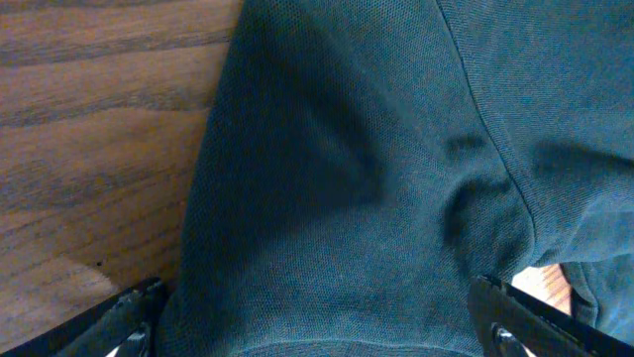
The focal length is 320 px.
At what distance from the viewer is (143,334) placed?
8.3 centimetres

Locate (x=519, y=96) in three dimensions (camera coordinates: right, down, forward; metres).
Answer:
(0.097, -0.040, 0.155)

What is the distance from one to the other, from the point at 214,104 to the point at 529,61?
0.490 ft

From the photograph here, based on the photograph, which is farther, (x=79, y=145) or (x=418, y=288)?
(x=418, y=288)

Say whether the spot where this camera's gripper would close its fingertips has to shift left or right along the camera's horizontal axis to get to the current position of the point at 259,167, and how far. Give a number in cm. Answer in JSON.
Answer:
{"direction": "left", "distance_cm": 1.8}

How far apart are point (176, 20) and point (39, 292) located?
0.081 m

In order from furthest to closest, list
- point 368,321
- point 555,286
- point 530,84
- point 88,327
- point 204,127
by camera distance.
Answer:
point 555,286 > point 530,84 > point 368,321 > point 204,127 > point 88,327

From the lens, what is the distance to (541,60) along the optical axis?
157 mm

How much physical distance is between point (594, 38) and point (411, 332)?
181mm

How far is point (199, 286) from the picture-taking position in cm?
9.7

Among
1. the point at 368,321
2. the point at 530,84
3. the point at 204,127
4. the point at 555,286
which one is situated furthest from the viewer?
the point at 555,286

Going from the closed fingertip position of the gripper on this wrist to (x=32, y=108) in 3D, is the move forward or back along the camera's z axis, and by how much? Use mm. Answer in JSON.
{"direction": "back", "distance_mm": 18}

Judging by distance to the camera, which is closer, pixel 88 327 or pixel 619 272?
pixel 88 327

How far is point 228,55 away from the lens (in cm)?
9.4

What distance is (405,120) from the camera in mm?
126

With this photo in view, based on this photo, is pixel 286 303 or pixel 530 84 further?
pixel 530 84

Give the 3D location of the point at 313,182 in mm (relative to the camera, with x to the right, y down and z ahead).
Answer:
(-2, 1, 111)

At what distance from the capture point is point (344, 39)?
109 millimetres

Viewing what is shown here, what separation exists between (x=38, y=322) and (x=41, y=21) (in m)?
0.076

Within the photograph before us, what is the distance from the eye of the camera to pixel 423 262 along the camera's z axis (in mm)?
141

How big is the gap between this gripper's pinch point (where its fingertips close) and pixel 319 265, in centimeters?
2.1

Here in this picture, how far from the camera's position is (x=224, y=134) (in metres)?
0.097

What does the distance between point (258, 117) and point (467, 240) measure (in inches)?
4.36

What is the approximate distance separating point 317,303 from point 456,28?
0.400ft

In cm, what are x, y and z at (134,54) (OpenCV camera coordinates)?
(-4.9, -3.3, 8.4)

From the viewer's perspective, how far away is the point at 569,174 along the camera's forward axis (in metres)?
0.171

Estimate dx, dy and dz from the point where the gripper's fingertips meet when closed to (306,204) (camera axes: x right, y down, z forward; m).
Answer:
(-0.003, -0.025, 0.016)
